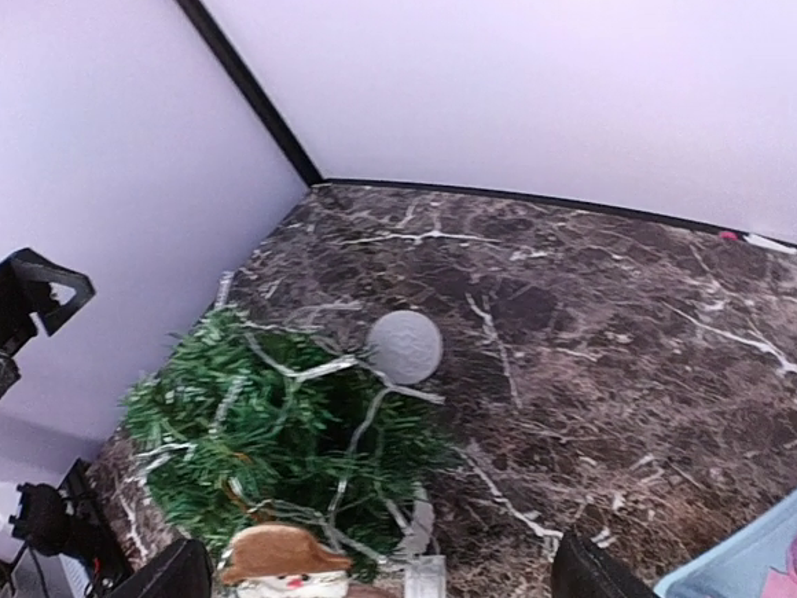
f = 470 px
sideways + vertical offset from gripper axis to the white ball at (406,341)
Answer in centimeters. It's 1.6 centimeters right and 5.0 centimeters down.
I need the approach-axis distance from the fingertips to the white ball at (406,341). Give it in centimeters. 20.6 centimeters along the approach axis.
